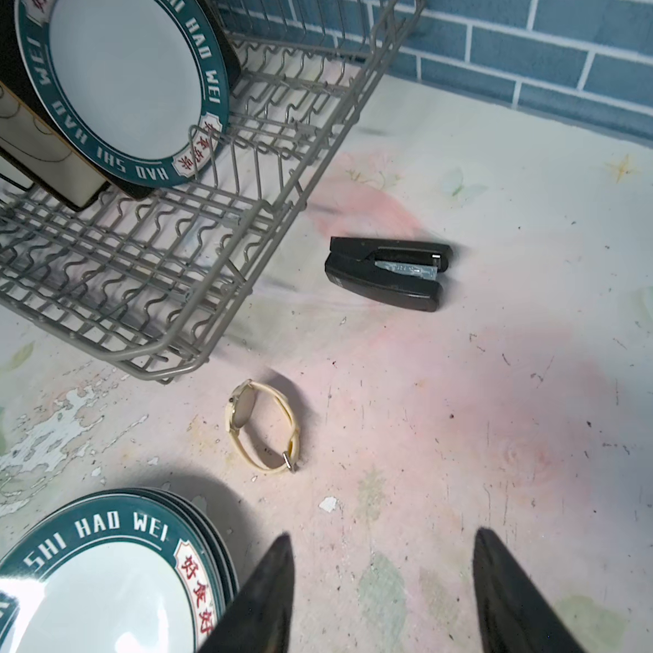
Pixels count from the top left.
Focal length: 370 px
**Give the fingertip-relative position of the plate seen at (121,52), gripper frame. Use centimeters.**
23 centimetres to the left, then 15 centimetres up, then 33 centimetres forward

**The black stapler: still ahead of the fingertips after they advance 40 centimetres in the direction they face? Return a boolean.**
false

